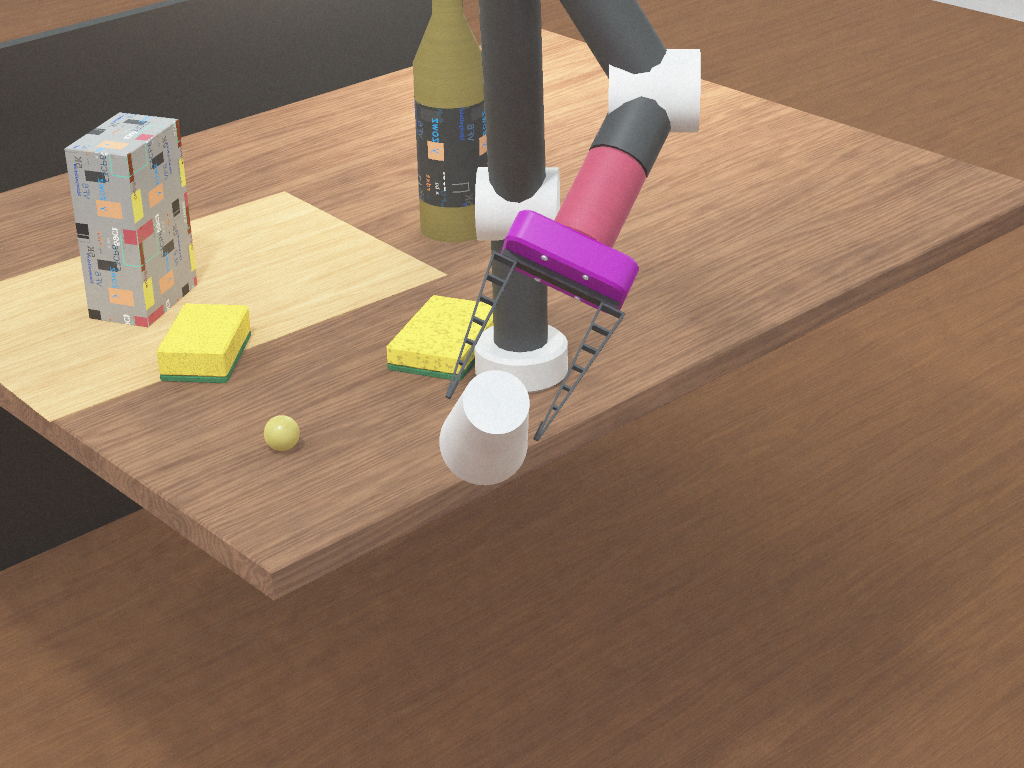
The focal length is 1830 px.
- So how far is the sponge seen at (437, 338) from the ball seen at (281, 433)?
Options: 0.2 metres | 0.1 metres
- 0.2 metres
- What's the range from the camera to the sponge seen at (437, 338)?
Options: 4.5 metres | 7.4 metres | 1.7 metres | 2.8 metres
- 1.7 metres
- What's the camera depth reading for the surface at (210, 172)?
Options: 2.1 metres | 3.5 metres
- 2.1 metres
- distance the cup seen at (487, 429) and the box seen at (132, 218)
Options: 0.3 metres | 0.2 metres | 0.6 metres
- 0.6 metres
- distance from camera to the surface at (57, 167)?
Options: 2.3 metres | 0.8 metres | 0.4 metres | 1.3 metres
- 2.3 metres
